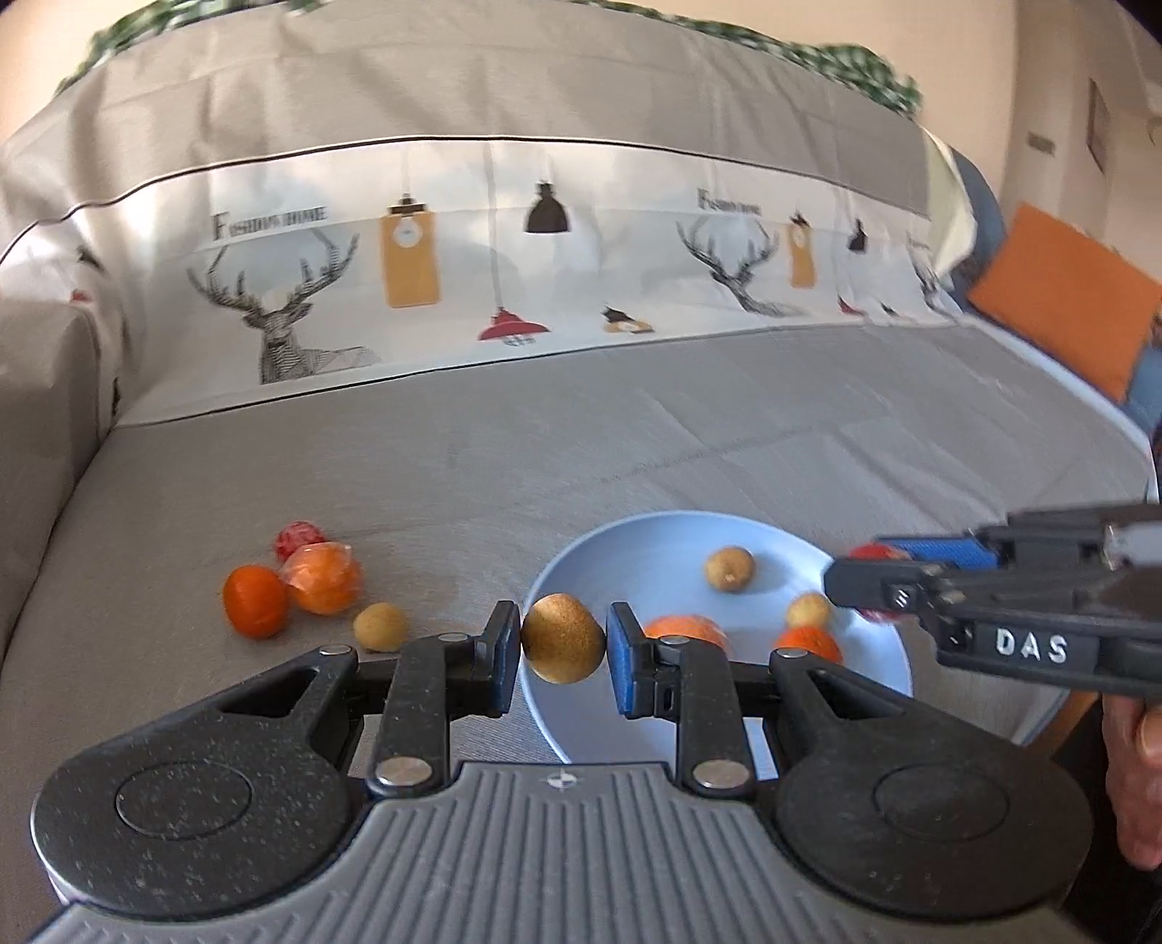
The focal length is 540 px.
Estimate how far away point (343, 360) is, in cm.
50.4
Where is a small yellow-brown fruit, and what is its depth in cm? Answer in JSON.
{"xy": [563, 640], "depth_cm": 13.6}
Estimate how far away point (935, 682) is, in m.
0.243
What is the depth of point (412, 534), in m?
0.326
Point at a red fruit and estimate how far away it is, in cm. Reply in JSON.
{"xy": [296, 536], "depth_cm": 27.5}
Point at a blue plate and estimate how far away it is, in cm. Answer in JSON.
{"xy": [643, 562], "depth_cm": 30.5}
